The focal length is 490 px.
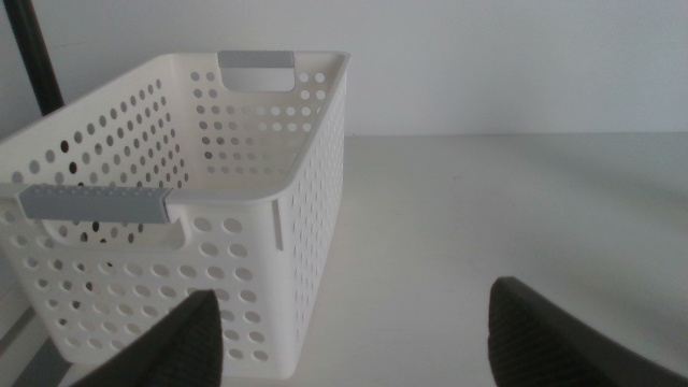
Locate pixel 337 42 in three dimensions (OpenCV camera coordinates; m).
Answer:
(-0.010, -0.184, 0.593)

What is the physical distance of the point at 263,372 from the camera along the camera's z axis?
305 millimetres

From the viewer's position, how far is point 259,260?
0.812ft

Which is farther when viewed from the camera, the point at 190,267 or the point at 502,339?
the point at 190,267

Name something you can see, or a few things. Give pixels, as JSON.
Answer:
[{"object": "dustbin", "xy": [195, 194]}]

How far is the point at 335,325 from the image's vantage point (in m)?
0.345

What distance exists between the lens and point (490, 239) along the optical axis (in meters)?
0.429

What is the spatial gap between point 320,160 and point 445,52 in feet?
1.126

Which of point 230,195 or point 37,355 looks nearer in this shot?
point 230,195

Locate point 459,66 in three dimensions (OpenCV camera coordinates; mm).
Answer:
(141, -157, 599)

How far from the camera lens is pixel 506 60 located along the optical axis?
0.592m

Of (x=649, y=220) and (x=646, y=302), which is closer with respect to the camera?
(x=646, y=302)

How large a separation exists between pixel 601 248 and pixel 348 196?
0.779 ft

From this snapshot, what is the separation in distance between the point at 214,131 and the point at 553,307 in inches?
18.00

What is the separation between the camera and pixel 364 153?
60.8cm

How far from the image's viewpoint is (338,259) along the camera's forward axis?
41.3cm

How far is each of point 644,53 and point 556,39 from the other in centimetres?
10.6

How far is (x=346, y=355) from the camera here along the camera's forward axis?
31.9 cm
